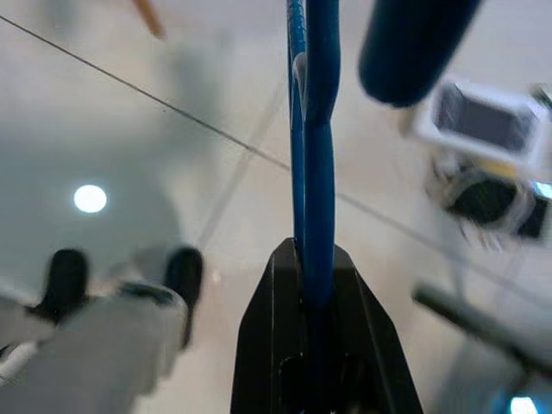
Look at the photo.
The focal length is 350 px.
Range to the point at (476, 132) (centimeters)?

58.1 cm

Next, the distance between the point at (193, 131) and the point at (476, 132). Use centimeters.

48.1 cm

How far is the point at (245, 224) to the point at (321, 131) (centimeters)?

57.4 cm

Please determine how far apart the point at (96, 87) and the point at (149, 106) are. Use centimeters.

9.9 cm

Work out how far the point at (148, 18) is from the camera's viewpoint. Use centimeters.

58.4 cm

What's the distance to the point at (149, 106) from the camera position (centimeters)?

62.4 cm

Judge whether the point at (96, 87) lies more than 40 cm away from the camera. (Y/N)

Y

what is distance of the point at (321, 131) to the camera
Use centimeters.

6.7 cm

